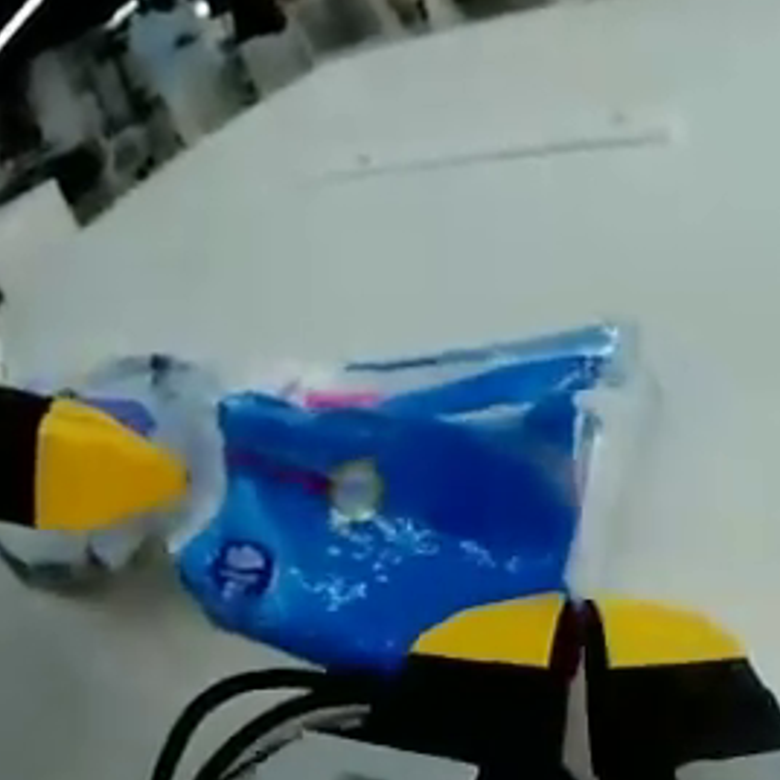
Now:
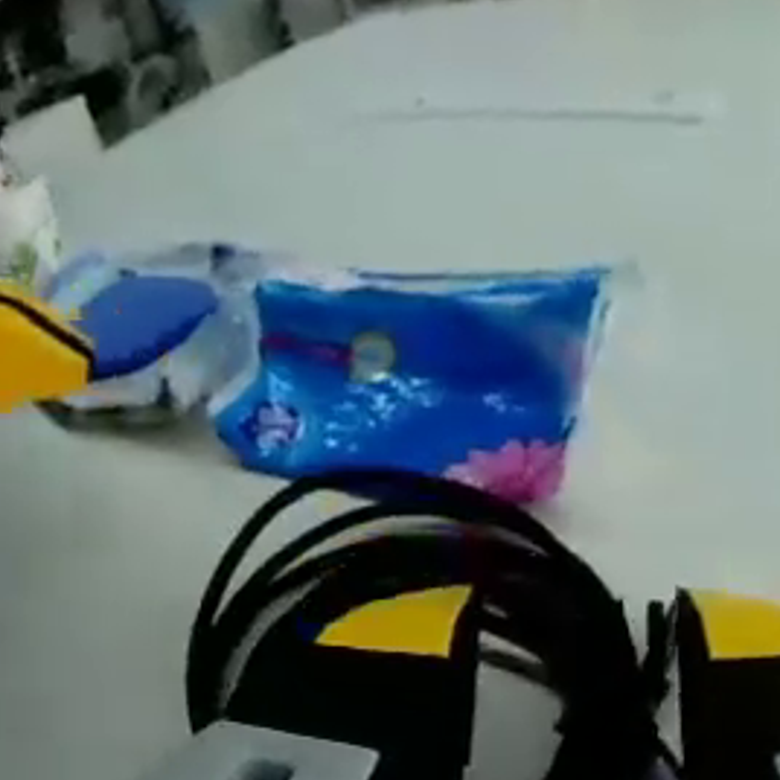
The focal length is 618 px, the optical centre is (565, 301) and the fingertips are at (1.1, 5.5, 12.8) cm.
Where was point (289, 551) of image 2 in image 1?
[234, 745]
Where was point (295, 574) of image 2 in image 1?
[243, 769]
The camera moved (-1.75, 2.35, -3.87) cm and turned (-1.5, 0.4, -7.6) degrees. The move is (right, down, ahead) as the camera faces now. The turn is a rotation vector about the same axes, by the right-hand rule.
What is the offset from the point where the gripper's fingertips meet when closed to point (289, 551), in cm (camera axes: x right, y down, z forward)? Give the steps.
In image 1: (234, 745)
Lens distortion: too large to triangulate
Depth by eye ≈ 14.9 cm
Right of the camera ≈ -7.7 cm
Down from the camera ≈ 6.9 cm
From the fingertips = (right, down, depth) - fingertips = (-7.7, 6.9, 14.9) - (1.1, 5.5, 12.8) = (-8.8, 1.4, 2.1) cm
Between the fingers? no
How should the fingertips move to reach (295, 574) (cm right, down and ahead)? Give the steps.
In image 1: (243, 769)
Lens distortion: too large to triangulate
Depth by eye ≈ 14.3 cm
Right of the camera ≈ -7.3 cm
Down from the camera ≈ 7.3 cm
From the fingertips = (right, down, depth) - fingertips = (-7.3, 7.3, 14.3) - (1.1, 5.5, 12.8) = (-8.4, 1.8, 1.5) cm
Between the fingers? no
